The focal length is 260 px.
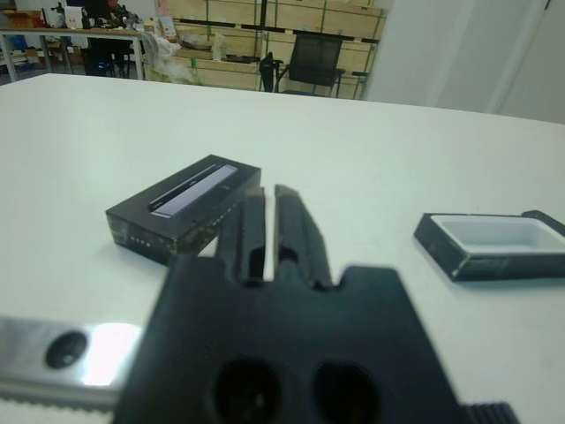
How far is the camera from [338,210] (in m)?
0.23

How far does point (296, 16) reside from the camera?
2.38 metres

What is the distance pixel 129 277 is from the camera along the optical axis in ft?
0.50

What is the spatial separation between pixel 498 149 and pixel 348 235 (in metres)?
0.41

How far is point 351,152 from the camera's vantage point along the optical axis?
0.36m

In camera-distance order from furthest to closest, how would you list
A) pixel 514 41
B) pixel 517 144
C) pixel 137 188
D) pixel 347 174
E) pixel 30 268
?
1. pixel 514 41
2. pixel 517 144
3. pixel 347 174
4. pixel 137 188
5. pixel 30 268

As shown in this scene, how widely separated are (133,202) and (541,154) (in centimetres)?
63.1

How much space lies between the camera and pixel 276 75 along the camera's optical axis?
7.868 ft

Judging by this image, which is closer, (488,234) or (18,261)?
(18,261)

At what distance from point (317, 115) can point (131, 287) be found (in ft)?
1.52

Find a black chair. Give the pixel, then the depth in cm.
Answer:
(313, 59), 234.2 cm

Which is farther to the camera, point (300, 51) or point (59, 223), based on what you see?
point (300, 51)

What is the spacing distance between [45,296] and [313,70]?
2660mm

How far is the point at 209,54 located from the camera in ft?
8.73

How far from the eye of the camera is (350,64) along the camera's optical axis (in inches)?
101.31

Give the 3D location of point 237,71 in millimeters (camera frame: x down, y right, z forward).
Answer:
(-1391, -289, 2567)

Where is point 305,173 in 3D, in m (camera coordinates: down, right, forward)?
(-0.044, 0.042, 0.291)

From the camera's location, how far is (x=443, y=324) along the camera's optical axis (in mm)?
146
